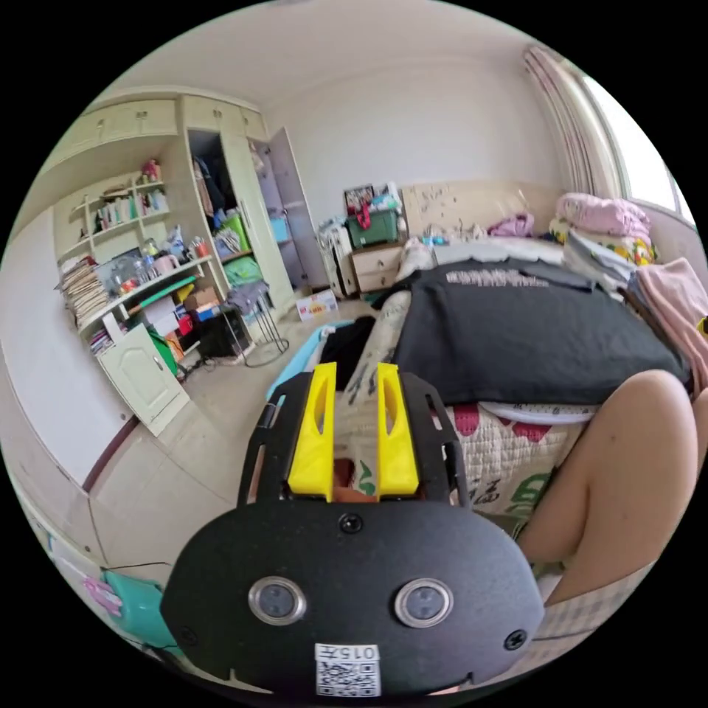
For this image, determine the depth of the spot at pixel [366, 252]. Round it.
The range from the camera to the spot at pixel [366, 252] is 170 cm.
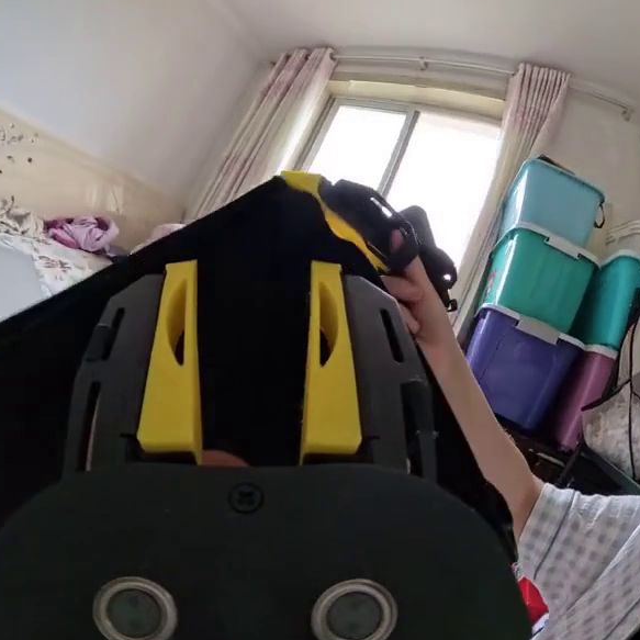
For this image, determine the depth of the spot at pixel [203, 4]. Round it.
The range from the camera to the spot at pixel [203, 4] is 150 cm.
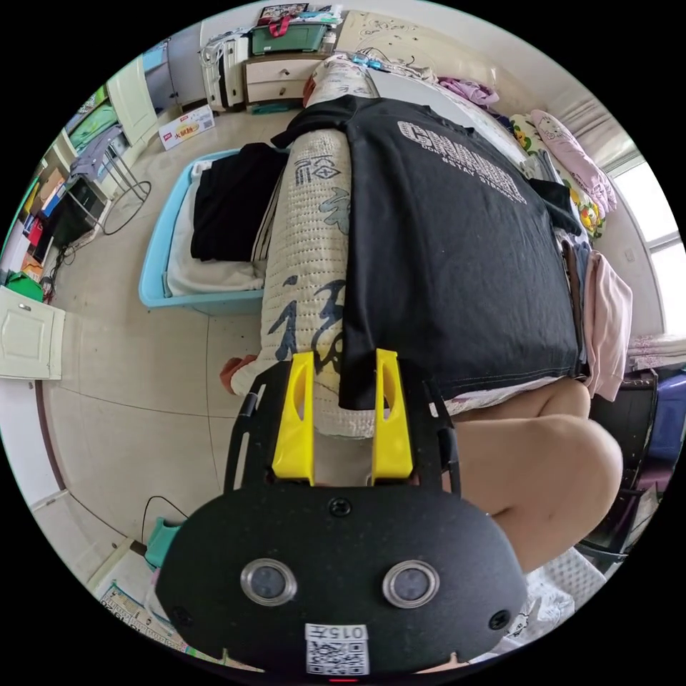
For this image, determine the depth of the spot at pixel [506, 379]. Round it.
The range from the camera to the spot at pixel [506, 379] is 21 cm.
